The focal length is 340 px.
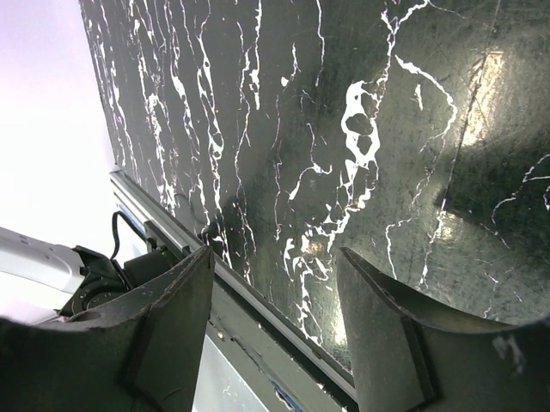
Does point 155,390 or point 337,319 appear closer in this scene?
point 155,390

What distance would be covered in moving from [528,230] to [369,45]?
10.5 cm

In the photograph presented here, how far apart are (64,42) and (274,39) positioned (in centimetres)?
52.7

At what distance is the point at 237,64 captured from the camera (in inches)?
9.51

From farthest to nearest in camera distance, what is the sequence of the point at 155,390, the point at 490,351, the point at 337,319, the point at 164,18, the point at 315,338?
the point at 164,18 → the point at 315,338 → the point at 337,319 → the point at 155,390 → the point at 490,351

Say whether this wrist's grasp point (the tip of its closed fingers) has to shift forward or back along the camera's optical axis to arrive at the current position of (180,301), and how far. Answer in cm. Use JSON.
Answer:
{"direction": "back", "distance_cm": 5.3}

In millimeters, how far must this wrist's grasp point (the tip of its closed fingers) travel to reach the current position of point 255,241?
151

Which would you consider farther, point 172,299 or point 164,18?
point 164,18

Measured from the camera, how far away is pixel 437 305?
0.08m

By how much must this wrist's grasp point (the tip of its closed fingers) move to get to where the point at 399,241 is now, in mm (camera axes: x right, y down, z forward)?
(66, -2, 29)

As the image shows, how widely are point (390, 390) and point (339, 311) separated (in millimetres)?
161

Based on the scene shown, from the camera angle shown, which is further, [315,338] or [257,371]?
[257,371]

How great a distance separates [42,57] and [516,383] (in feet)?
2.32

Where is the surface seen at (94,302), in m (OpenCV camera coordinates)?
(-0.219, 0.110, 0.396)

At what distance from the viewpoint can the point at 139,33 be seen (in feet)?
1.18

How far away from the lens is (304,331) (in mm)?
279

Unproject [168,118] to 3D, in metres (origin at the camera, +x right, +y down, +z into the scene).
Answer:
(-0.122, -0.100, 0.370)

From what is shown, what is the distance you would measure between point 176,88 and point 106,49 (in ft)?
0.73

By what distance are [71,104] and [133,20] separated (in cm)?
31.6

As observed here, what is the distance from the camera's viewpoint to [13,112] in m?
0.55

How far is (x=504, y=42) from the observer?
0.385 ft

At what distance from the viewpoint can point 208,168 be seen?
32.8 cm

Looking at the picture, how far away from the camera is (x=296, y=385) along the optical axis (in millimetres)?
315

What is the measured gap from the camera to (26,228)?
2.085ft

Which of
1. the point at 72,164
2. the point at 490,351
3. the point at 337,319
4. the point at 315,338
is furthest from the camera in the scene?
the point at 72,164

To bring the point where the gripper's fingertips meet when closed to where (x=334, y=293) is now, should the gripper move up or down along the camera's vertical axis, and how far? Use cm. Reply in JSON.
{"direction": "down", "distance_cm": 3.9}

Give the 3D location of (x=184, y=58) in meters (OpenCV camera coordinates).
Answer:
(-0.084, -0.136, 0.300)
